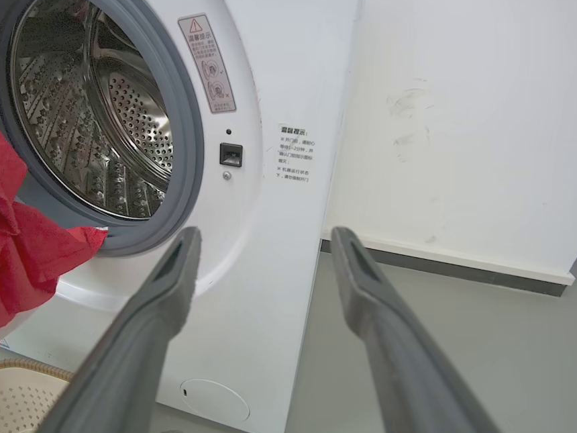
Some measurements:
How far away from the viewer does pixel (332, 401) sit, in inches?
It's 24.4in away.

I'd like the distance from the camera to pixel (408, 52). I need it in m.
Looks like 0.763m.

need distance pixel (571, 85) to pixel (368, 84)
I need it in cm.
Around 42.2cm, point to point.

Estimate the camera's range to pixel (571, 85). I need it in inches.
I'd estimate 28.8in.

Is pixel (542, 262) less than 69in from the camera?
Yes.

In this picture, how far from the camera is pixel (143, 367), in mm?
Roughly 65mm.

